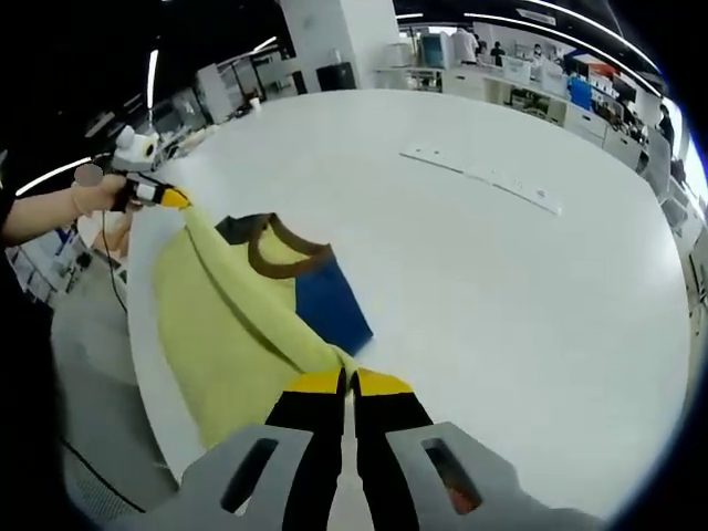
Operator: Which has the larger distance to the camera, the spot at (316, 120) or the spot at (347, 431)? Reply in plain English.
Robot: Of the pair the spot at (316, 120) and the spot at (347, 431), the one farther out is the spot at (316, 120).
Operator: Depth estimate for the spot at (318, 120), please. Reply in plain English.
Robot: The estimated depth of the spot at (318, 120) from the camera is 64.5 cm.
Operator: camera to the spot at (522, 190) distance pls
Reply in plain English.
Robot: The camera is separated from the spot at (522, 190) by 27.2 cm.
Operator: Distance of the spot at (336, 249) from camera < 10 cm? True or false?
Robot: False
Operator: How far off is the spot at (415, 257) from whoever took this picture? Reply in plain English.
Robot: The z-distance from the camera to the spot at (415, 257) is 24.0 cm.
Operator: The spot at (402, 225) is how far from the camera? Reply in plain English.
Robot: The range from the camera to the spot at (402, 225) is 27.4 cm.
